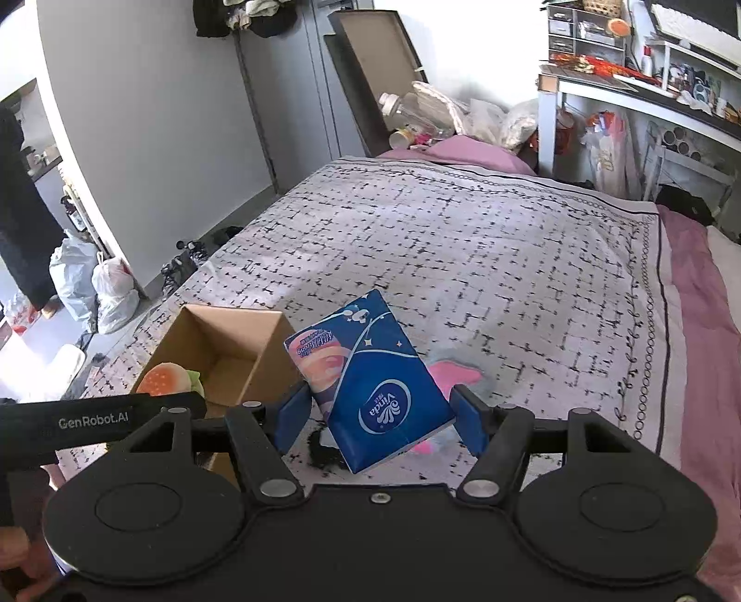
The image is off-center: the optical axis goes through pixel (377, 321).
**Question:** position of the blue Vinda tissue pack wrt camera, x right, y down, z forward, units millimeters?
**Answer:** [0, 36, 126]

